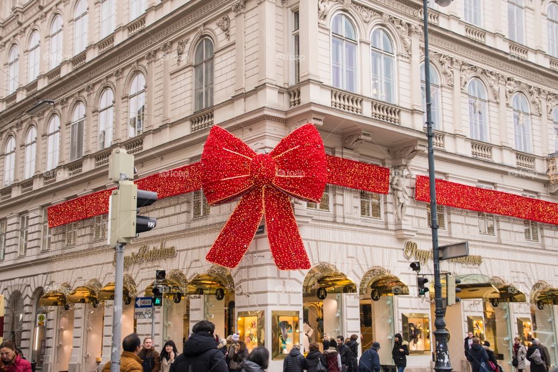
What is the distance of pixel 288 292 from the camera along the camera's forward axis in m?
24.0

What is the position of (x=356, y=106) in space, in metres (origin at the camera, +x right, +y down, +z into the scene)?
(2.69, -2.79, 25.78)

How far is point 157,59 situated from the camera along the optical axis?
3050cm

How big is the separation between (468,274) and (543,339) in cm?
586

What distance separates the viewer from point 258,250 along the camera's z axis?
79.1 feet

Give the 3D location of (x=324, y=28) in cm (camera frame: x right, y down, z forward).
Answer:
(156, -546, 2564)

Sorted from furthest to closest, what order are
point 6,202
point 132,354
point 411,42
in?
point 6,202 → point 411,42 → point 132,354

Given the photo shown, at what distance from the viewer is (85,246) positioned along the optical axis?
32656 mm

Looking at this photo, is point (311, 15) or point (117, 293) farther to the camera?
point (311, 15)

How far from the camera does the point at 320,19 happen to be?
2559 cm

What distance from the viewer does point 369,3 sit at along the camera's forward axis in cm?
2742

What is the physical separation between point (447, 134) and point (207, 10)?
10.9 meters

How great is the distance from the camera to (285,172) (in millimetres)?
23562

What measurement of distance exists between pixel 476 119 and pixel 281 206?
41.0ft

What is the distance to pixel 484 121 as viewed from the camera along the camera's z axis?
32531 mm

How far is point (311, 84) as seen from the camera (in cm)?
2442

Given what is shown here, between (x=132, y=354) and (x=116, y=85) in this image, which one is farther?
(x=116, y=85)

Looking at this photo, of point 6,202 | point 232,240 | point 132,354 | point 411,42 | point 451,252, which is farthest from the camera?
point 6,202

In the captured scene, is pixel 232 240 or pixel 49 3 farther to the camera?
pixel 49 3

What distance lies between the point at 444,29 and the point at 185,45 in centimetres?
1088

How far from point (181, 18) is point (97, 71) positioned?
22.3ft

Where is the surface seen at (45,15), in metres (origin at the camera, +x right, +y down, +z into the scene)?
(-12.56, -9.15, 39.78)

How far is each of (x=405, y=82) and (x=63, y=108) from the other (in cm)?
1753
